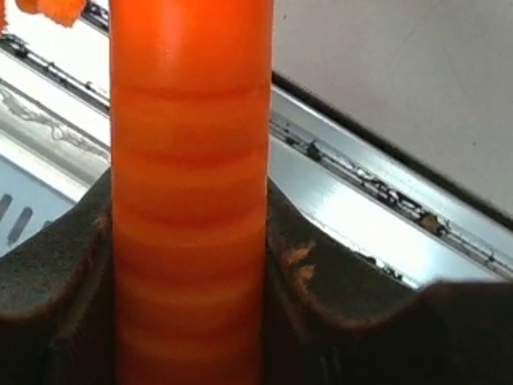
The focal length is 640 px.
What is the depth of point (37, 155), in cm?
27.4
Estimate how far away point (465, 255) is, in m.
0.270
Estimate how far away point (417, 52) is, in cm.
26.4
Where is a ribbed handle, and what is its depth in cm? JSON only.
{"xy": [192, 7], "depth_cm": 8.2}
